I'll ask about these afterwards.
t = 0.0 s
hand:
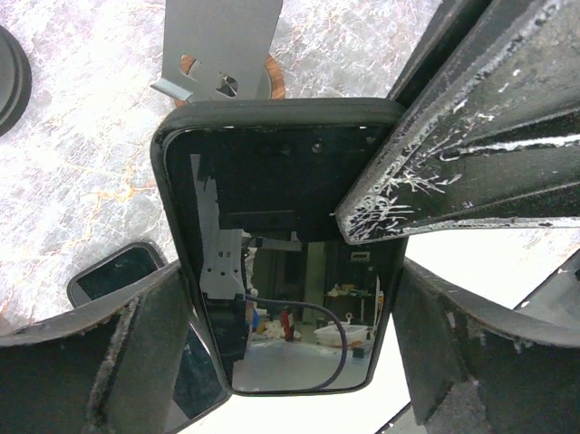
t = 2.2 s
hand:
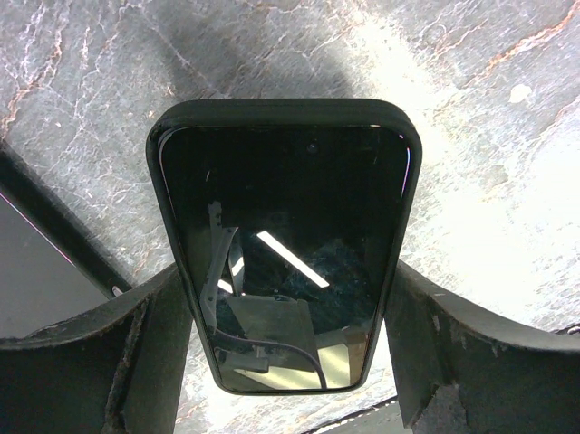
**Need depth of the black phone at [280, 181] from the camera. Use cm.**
9.8

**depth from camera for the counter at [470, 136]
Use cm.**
13.9

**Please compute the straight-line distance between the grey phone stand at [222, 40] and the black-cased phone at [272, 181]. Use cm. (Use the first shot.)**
15.2

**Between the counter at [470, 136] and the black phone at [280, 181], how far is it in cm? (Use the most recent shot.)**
8.6

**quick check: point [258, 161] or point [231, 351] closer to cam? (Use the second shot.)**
point [258, 161]

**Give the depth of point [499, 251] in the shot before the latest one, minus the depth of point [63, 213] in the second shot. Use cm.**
18.0

